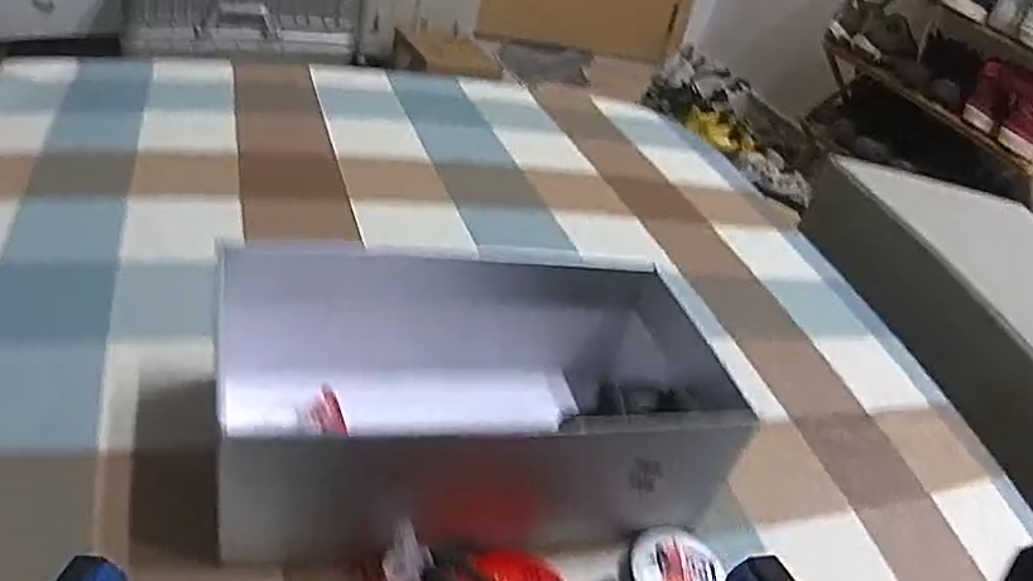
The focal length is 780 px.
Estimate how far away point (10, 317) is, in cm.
31.1
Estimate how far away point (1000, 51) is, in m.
1.15
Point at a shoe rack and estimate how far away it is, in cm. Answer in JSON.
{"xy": [1031, 176], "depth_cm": 110.0}
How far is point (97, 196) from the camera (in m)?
0.40
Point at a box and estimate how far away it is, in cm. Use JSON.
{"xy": [462, 375], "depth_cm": 33.5}
